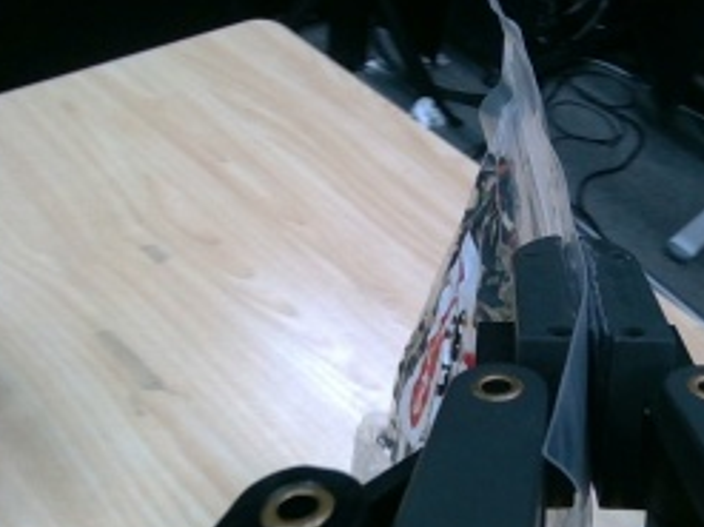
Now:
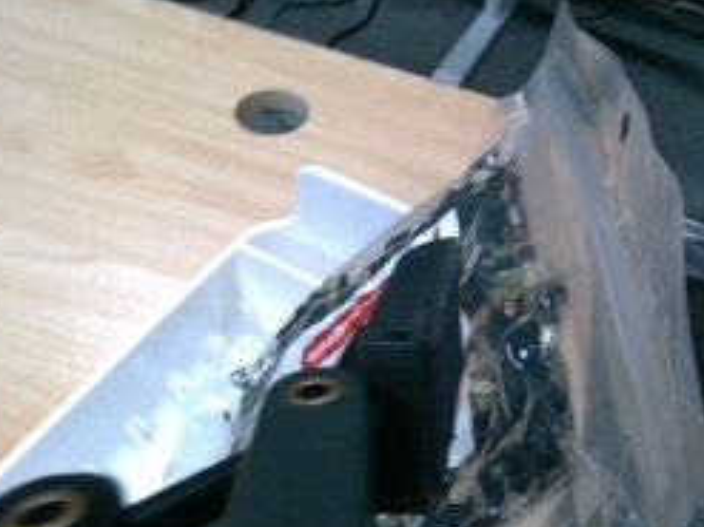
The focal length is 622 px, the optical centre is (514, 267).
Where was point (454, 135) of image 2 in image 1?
out of view
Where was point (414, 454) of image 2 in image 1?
on the gripper
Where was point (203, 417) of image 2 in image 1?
out of view
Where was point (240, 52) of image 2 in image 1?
hidden
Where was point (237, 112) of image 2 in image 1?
hidden
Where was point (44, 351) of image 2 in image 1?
out of view
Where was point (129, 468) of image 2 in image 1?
out of view
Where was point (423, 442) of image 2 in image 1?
on the gripper
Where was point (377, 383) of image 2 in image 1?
on the gripper
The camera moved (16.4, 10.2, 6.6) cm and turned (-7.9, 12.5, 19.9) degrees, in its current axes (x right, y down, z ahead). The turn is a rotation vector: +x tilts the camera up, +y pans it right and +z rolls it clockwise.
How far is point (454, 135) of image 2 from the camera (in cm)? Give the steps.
In image 1: out of view, so can't triangulate
Depth ≈ 44.8 cm
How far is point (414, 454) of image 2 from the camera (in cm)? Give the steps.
In image 1: it moves with the camera, so can't triangulate
Depth ≈ 7.7 cm
